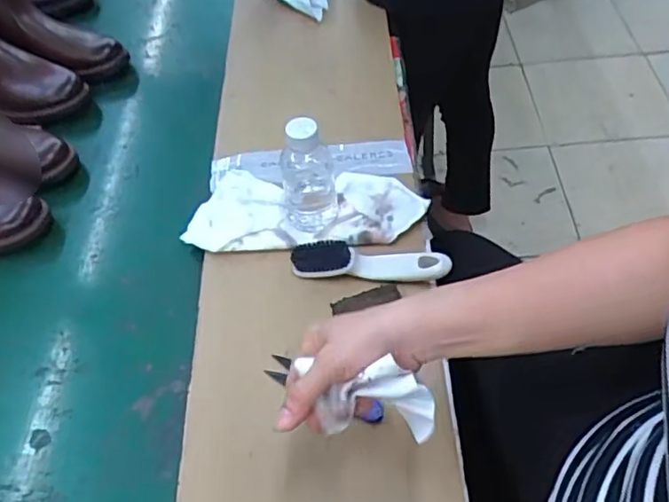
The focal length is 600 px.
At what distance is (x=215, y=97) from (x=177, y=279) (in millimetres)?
359

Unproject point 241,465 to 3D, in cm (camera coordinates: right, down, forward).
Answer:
(-8.2, 18.9, 53.0)

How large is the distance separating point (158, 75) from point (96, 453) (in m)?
0.60

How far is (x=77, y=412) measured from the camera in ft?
1.99

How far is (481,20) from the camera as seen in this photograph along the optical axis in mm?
1004

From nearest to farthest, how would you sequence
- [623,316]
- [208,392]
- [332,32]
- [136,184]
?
[623,316] < [208,392] < [136,184] < [332,32]

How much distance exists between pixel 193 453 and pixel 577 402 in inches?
13.26

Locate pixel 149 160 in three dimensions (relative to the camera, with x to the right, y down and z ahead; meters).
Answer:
(-0.266, -0.131, 0.862)

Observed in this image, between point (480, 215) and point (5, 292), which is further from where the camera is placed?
point (480, 215)

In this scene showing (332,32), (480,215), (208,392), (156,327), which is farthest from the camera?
(480,215)

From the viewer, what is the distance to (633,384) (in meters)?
0.47

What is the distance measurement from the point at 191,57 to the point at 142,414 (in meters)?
0.58

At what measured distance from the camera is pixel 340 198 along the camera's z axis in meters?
0.69

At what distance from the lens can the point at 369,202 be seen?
0.69m

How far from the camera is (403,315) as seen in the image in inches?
16.63

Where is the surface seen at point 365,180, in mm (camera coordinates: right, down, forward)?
(36, -82, 702)

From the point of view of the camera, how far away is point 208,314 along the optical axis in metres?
0.63

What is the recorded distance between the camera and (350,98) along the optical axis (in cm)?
92.4

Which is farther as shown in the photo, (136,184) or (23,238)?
(136,184)

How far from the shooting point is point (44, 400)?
0.62 meters

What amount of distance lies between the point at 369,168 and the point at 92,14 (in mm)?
681

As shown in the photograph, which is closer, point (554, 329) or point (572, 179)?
point (554, 329)

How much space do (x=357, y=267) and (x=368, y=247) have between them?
37 millimetres
